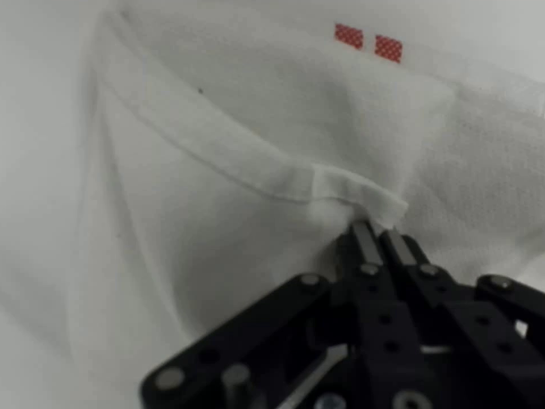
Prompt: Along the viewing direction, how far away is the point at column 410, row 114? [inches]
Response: 6.0 inches.

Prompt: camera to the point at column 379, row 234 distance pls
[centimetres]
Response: 16.7 centimetres.

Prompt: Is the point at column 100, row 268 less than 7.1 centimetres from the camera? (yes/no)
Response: No.

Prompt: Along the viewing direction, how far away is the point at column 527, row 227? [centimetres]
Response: 16.0 centimetres.

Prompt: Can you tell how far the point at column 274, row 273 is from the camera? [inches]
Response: 6.6 inches.

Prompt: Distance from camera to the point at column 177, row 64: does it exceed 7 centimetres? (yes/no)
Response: Yes.

